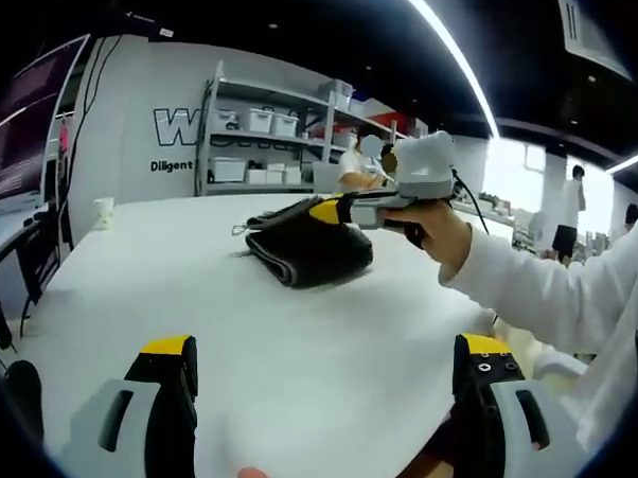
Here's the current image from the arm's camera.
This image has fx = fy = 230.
pixel column 252, row 53 camera distance (metres): 2.20
pixel column 216, row 166 distance from pixel column 252, row 53 (metres): 1.78
pixel column 216, row 166 z distance from camera (metres): 2.17
pixel column 245, row 153 observed depth (metres): 2.69
depth of pixel column 222, row 279 (metres): 0.31
camera range to pixel column 191, row 403 (metres): 0.06
pixel column 143, row 159 z-depth (metres): 1.84
